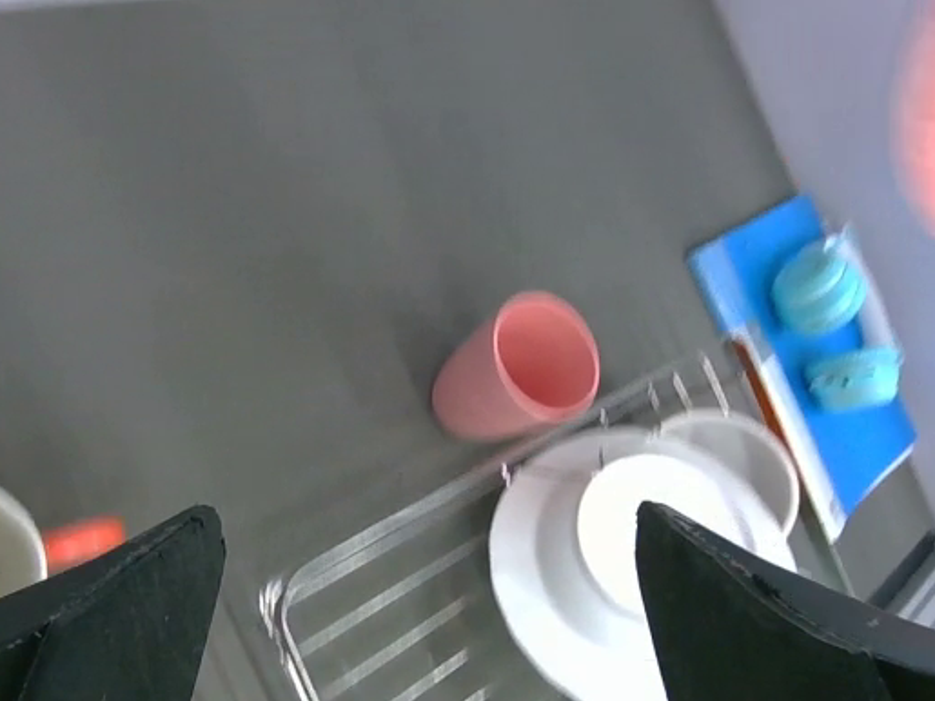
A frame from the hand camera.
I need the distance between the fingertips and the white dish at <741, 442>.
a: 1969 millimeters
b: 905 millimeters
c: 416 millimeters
c
